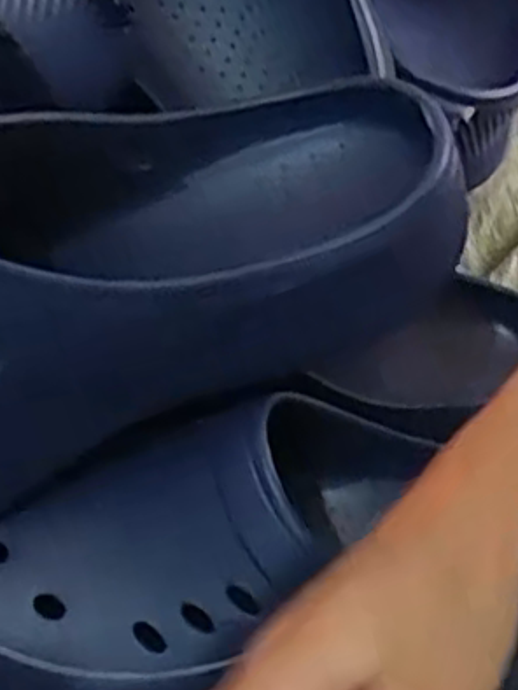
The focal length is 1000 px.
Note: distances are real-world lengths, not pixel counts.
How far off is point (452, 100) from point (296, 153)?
0.405ft

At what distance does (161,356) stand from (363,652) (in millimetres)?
118

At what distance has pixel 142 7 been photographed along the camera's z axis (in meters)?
0.427

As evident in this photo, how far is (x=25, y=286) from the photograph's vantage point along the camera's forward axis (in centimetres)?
29.6

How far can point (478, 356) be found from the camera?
17.21 inches

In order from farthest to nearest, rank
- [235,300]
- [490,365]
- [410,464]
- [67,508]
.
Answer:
[490,365]
[410,464]
[67,508]
[235,300]

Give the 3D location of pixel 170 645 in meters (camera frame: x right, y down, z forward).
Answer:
(-0.030, 0.102, 0.331)

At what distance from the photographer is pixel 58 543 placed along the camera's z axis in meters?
0.348

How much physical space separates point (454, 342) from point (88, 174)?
0.559 feet

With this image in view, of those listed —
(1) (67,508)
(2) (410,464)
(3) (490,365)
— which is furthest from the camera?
(3) (490,365)

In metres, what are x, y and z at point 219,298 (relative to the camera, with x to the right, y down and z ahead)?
(-0.012, -0.013, 0.313)

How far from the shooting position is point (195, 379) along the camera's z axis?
331 mm

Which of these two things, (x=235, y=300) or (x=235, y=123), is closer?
(x=235, y=300)

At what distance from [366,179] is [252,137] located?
0.045 meters

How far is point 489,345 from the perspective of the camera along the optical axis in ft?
1.448

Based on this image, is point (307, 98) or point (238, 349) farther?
point (307, 98)

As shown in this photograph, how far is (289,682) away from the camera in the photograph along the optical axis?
0.822ft

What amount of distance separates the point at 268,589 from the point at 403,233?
12.1 cm

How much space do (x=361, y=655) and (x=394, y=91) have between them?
191 millimetres

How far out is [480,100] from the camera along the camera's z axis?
1.534 feet

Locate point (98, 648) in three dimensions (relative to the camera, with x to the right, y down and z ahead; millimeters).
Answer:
(-56, 104, 335)

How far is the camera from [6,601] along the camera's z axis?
34.5cm

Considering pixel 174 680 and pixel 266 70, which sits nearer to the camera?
pixel 174 680
